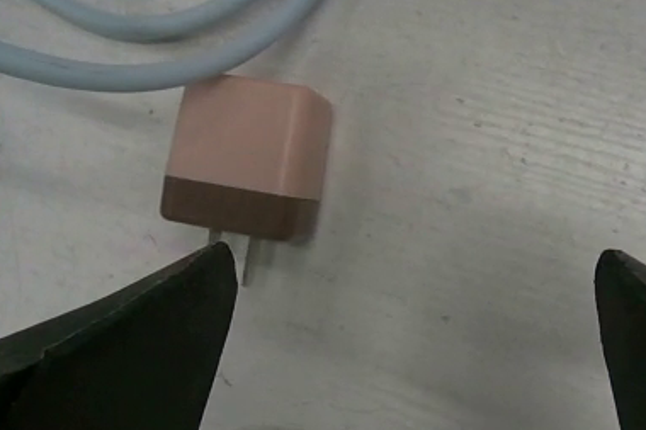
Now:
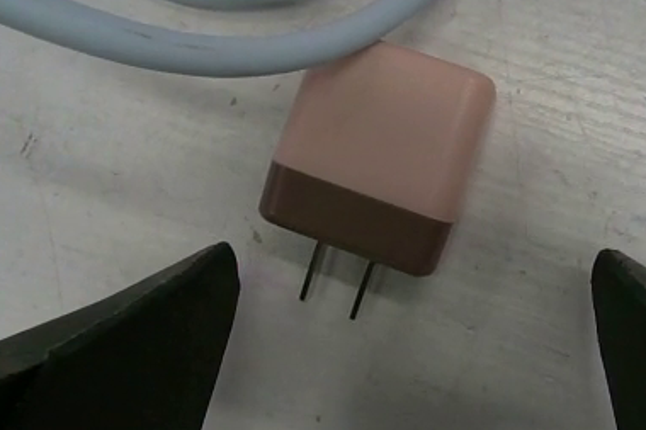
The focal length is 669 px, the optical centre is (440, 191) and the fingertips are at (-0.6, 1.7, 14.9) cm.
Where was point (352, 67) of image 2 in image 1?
[215, 88]
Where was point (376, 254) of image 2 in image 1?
[248, 231]
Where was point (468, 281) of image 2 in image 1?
[327, 244]
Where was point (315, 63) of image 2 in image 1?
[192, 85]
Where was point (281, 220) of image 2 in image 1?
[175, 216]
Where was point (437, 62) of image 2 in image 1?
[276, 83]
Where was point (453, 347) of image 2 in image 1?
[316, 296]
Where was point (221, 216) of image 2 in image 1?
[144, 202]
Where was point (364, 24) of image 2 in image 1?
[228, 50]
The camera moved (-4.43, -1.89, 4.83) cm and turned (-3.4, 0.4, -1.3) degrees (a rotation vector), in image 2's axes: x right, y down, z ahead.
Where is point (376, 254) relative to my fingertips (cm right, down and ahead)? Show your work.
In image 1: (248, 231)
Lens distortion: small
With the camera's turn undone = (248, 231) rotated by (3.4, -0.4, 1.3) degrees = (243, 187)
Disparity in x = 243 - 376 = -133 px
Pixels from centre = 243 - 440 = -197 px
Depth = (focal length · move right - pixels from centre · move ahead) / disparity = (669 · (-4.43) - (-197) · 4.83) / (-133) = (-2963.67 - (-951.51)) / (-133) = -2012.16 / (-133) = 15.1 cm
Right of the camera = (x - centre x) · depth / focal length = (376 - 440) · 15.1 / 669 = -1.4 cm
Down from the camera = (y - centre y) · depth / focal length = (254 - 191) · 15.1 / 669 = 1.4 cm
From the fingertips = (right, down, depth) - fingertips = (-1.4, 1.4, 15.1) - (-0.6, 1.7, 14.9) = (-0.8, -0.3, 0.2) cm
Would closing now pinch that exact spot? yes
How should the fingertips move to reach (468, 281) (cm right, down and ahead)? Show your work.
In image 1: (327, 244)
Lens distortion: small
With the camera's turn undone = (327, 244) rotated by (3.4, -0.4, 1.3) degrees = (322, 202)
Disparity in x = 322 - 468 = -146 px
Pixels from centre = 322 - 440 = -118 px
Depth = (focal length · move right - pixels from centre · move ahead) / disparity = (669 · (-4.43) - (-118) · 4.83) / (-146) = (-2963.67 - (-569.94)) / (-146) = -2393.73 / (-146) = 16.4 cm
Right of the camera = (x - centre x) · depth / focal length = (468 - 440) · 16.4 / 669 = 0.7 cm
Down from the camera = (y - centre y) · depth / focal length = (281 - 191) · 16.4 / 669 = 2.2 cm
From the fingertips = (right, down, depth) - fingertips = (0.7, 2.2, 16.4) - (-0.6, 1.7, 14.9) = (1.3, 0.5, 1.5) cm
Would closing now pinch that exact spot? maybe
